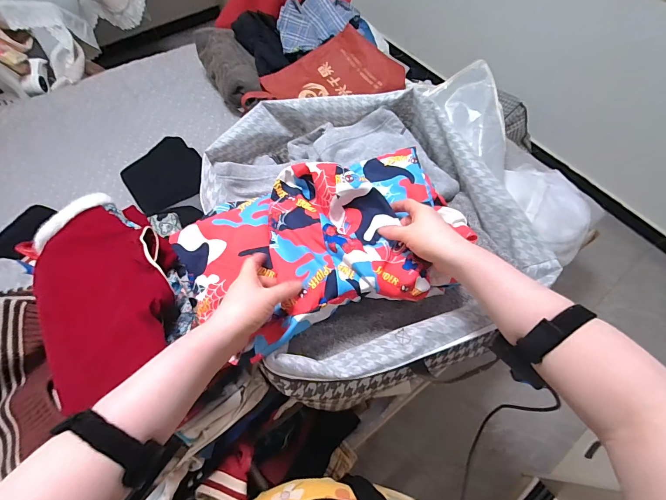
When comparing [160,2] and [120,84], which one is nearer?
[120,84]

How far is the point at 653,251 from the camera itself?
1.62 m

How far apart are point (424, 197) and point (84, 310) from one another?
558mm

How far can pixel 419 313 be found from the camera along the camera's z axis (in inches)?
21.07

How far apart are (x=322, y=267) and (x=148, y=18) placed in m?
2.18

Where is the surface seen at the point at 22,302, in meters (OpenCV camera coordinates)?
(-0.557, 0.094, 0.625)

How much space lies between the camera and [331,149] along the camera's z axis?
2.135ft

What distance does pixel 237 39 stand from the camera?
1381mm

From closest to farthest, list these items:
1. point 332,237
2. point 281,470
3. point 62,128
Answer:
point 332,237 < point 281,470 < point 62,128

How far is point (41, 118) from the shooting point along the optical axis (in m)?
1.39

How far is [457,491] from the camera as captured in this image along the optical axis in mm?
1357

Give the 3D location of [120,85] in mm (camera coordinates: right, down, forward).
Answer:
(-891, -691, 1462)

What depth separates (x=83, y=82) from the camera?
1.51m

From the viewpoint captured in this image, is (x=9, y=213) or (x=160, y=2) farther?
(x=160, y=2)

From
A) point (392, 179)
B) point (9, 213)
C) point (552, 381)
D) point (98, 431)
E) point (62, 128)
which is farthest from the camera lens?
point (62, 128)

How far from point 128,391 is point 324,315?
0.803ft

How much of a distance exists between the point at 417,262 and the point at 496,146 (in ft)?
2.48

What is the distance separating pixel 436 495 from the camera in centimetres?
138.7

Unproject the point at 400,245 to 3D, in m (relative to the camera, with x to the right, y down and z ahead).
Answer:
(0.096, -0.006, 0.493)

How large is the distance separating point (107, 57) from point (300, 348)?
2.48 m

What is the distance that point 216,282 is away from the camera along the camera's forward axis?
0.51 metres

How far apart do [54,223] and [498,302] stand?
0.73 meters

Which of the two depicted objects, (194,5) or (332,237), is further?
(194,5)
